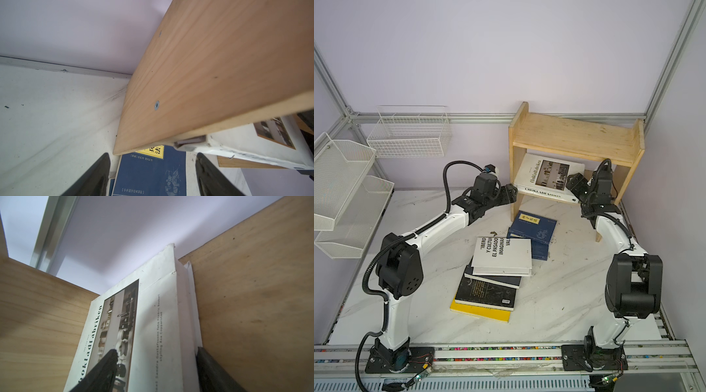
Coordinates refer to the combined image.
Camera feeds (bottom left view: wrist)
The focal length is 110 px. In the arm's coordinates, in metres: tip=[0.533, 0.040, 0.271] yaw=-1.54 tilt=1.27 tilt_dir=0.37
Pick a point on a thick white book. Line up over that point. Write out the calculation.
Thick white book: at (153, 323)
Spot straight below the gripper: (153, 353)
Offset right in the image ≈ 0.003 m
Offset up in the image ≈ 0.025 m
Image right, in the arm's axes = (cos(yaw), sin(yaw)) = (cos(-1.54), sin(-1.54)) = (0.031, -1.000)
Image up, in the arm's axes = (-sin(yaw), cos(yaw)) = (1.000, 0.031)
Move = offset right * image right + offset up * image up = 0.003 * (0.031, -1.000) + 0.025 * (1.000, 0.031) = (0.025, -0.002) m
Target = tip + move = (0.533, 0.040) + (0.025, -0.002) = (0.558, 0.038) m
Length of the move = sqrt(0.025^2 + (-0.002)^2) = 0.025 m
Already lined up (within 0.02 m)? 0.025 >= 0.02, so no
